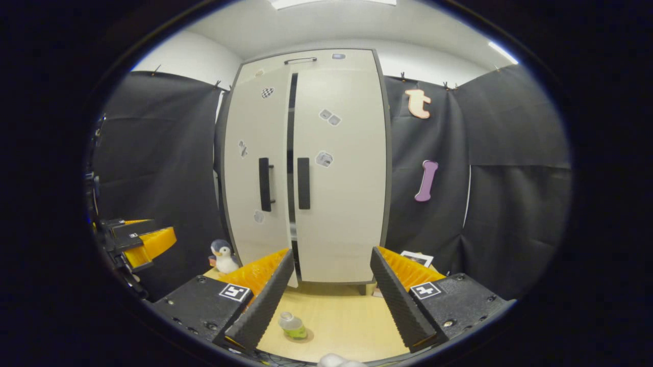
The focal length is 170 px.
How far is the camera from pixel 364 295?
1.693 feet

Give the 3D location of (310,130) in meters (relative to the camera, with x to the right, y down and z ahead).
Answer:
(-0.043, -0.166, 0.398)

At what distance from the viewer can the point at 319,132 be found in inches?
15.64

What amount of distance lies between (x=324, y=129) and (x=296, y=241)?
36.1 centimetres

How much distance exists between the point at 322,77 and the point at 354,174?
345 mm

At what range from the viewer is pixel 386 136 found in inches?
15.92

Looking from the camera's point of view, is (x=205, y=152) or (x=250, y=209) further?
(x=205, y=152)

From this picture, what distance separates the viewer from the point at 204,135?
34.95 inches

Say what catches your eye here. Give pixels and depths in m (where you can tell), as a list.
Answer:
- penguin toy (223, 256): 0.566 m
- small clear bottle (292, 325)

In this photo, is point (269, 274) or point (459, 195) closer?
point (269, 274)

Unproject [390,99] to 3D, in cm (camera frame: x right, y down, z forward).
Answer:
(42.8, -67.1, 89.3)

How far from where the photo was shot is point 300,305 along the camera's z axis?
46.8 cm

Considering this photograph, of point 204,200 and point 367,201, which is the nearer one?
point 367,201

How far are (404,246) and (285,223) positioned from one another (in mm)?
964

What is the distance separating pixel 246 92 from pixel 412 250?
138.6 centimetres

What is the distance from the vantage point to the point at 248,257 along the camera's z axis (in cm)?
45.2

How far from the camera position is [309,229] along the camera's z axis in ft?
1.42

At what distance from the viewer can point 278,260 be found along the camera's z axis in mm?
126
